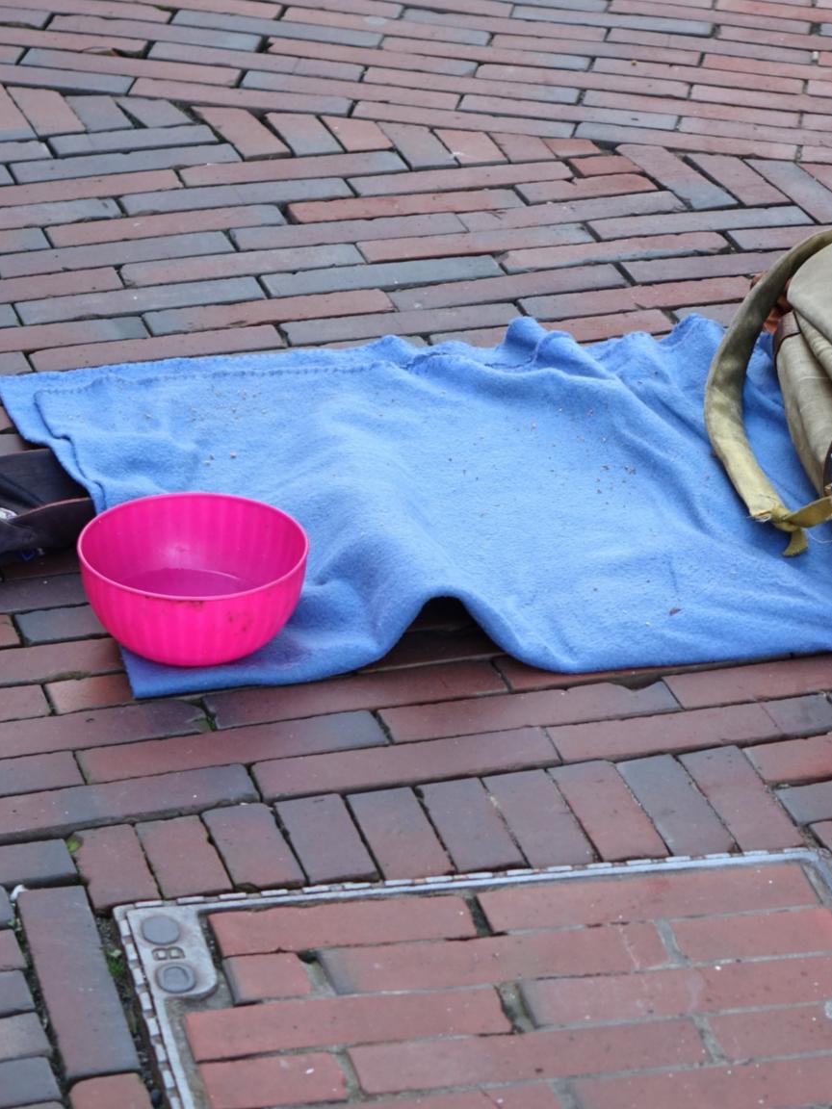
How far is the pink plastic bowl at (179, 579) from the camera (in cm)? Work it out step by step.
Endpoints: (78, 562), (307, 562)
Real size ≈ 34.7 cm
Size in the image = 307 − 78 = 229 px
Focal length ≈ 1890 px
Depth = focal length × real size / size in the image = 1890 × 34.7 / 229 = 286.4 cm
